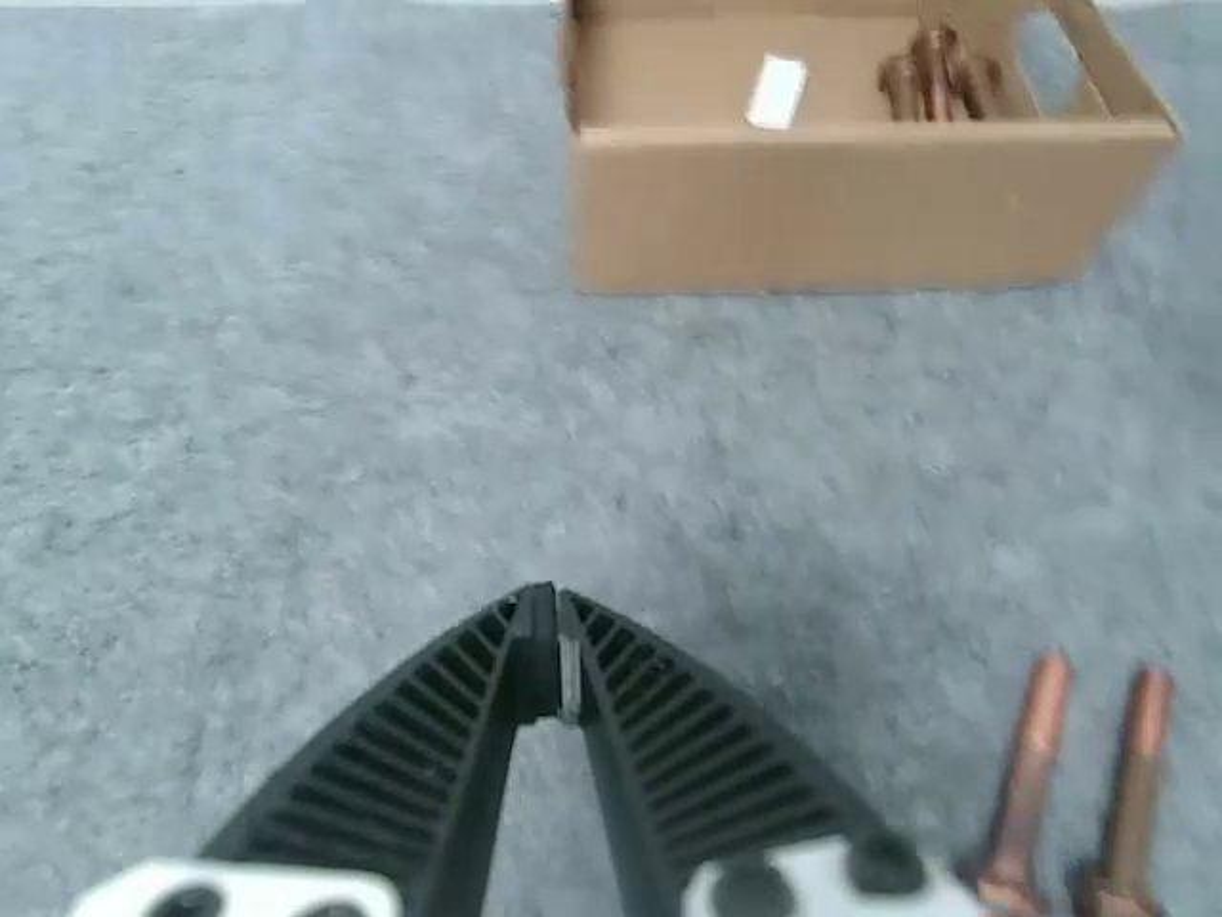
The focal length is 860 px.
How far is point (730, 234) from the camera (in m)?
0.29
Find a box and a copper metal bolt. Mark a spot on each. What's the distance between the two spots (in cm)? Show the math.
Box: at (694, 199), depth ≈ 27.7 cm
Copper metal bolt: at (898, 75), depth ≈ 36.9 cm
Offset in the image plane ≈ 12.5 cm
Depth offset = 36.9 - 27.7 = 9.2 cm
Straight-line distance = √(offset in the image plane² + depth offset²) = √(12.5² + 9.2²) = 15.5 cm
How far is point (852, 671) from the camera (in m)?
0.24
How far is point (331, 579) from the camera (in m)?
0.25
